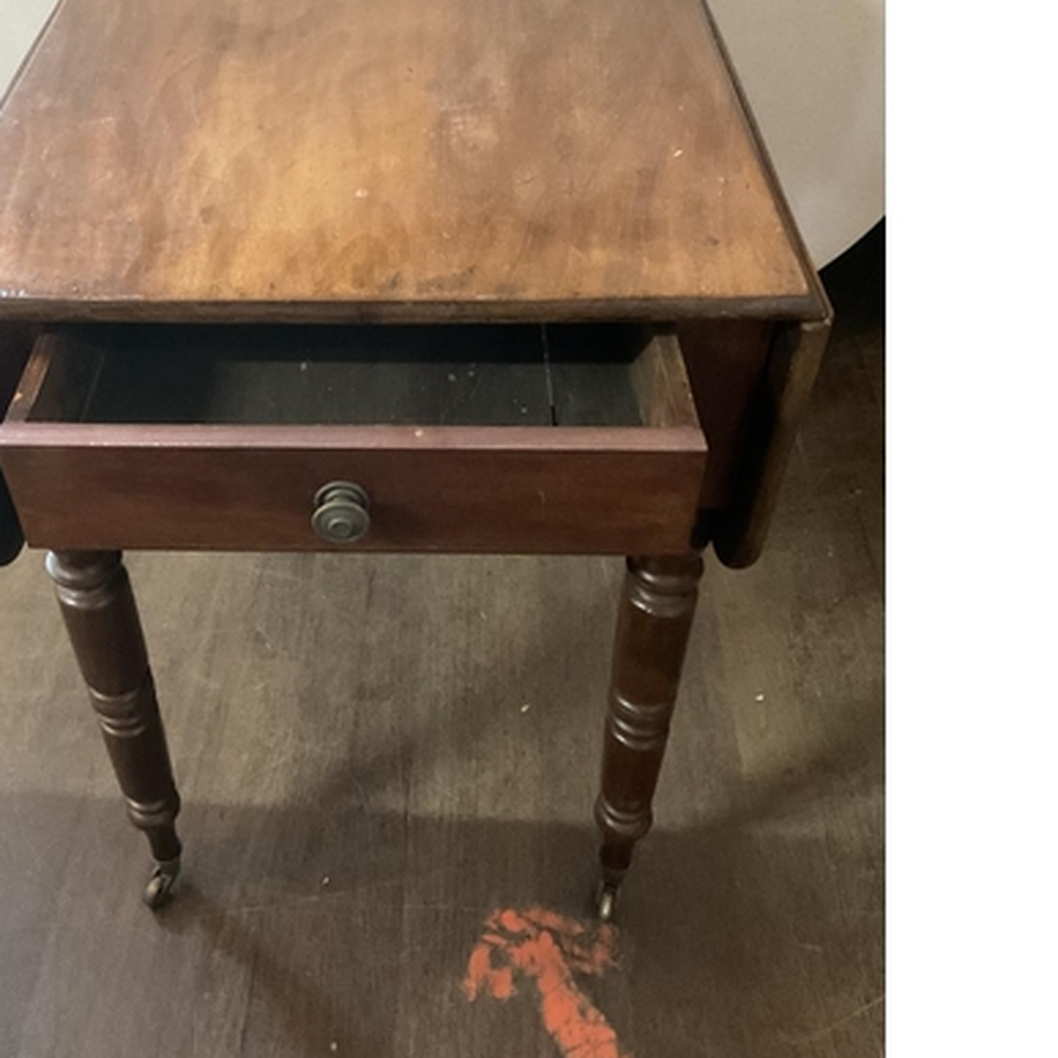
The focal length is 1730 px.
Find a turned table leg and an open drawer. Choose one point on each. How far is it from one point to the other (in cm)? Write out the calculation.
Turned table leg: at (641, 703), depth ≈ 119.6 cm
Open drawer: at (356, 441), depth ≈ 98.9 cm
Offset across the image ≈ 26.6 cm
Depth offset = 119.6 − 98.9 = 20.7 cm
Distance = √(offset across the image² + depth offset²) = √(26.6² + 20.7²) = 33.7 cm
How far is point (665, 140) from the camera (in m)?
1.07
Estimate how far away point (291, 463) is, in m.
1.00
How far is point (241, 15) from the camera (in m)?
1.21
